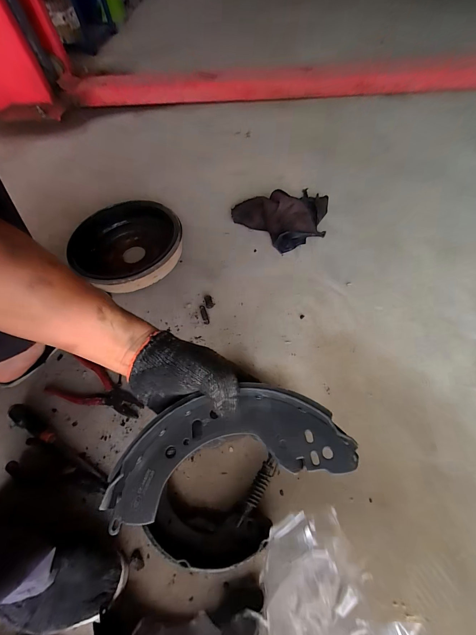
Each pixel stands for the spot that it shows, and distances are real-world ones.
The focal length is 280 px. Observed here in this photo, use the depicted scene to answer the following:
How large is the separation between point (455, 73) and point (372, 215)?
3.179 ft

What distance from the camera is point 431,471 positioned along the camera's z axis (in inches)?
17.20

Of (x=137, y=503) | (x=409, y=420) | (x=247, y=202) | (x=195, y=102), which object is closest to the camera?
(x=137, y=503)

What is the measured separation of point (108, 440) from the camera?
1.635 feet

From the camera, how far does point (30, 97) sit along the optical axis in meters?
1.29

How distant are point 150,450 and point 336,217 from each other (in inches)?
26.24

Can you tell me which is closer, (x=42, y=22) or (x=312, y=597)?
(x=312, y=597)

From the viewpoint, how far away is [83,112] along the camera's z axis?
1.13 m

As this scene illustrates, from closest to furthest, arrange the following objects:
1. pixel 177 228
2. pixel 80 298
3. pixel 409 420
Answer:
pixel 80 298 → pixel 409 420 → pixel 177 228

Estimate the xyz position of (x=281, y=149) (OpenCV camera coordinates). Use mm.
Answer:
(151, -587, 994)

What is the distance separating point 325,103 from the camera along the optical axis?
99.5 centimetres

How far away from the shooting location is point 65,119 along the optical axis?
1.13 meters

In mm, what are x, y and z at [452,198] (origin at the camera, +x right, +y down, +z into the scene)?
(561, -311, 743)

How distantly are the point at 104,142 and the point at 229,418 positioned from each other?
109.2 cm

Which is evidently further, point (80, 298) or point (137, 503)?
point (80, 298)

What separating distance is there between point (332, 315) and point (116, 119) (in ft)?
3.47

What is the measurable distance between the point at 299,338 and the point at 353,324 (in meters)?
0.12

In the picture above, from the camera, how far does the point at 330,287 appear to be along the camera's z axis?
630 millimetres

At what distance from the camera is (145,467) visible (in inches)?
10.08

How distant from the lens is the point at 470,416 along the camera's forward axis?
47.0 cm

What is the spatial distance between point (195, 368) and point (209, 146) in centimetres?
99.3

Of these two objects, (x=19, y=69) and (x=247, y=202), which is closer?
(x=247, y=202)

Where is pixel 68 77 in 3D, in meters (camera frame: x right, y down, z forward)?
(-0.696, -0.986, 1.172)
